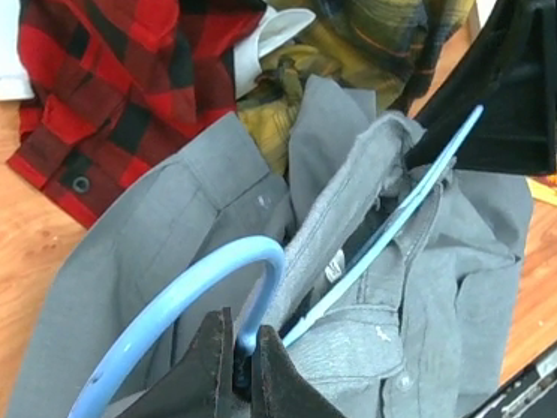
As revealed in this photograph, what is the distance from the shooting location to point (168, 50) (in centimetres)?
35.7

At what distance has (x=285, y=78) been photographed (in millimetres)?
465

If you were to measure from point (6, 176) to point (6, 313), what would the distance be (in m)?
0.11

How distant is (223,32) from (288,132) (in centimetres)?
8.9

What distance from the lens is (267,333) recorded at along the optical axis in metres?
0.13

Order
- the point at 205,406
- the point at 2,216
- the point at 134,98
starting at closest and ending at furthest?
the point at 205,406
the point at 2,216
the point at 134,98

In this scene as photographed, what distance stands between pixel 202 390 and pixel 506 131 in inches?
10.52

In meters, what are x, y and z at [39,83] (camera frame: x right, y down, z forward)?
(-0.181, -0.095, 0.441)

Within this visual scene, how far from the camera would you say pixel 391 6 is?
40.9 centimetres

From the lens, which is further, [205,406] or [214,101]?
[214,101]

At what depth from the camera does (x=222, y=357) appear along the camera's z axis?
4.33 inches

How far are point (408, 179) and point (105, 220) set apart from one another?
0.20 m

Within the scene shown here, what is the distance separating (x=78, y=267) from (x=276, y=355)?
0.28 metres

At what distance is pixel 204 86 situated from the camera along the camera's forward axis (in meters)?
0.45

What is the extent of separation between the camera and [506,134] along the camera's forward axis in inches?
12.45

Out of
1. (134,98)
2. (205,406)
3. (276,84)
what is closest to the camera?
(205,406)

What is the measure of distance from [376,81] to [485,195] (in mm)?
140

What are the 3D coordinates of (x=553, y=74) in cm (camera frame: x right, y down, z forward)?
(12.5, -6.1, 27.8)

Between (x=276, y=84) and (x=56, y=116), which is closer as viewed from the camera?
(x=56, y=116)

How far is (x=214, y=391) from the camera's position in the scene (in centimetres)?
9.2

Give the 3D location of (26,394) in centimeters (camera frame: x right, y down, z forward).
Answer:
(-14.1, 10.4, 31.2)

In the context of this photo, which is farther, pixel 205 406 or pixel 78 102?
pixel 78 102

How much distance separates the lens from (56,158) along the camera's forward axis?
430 millimetres
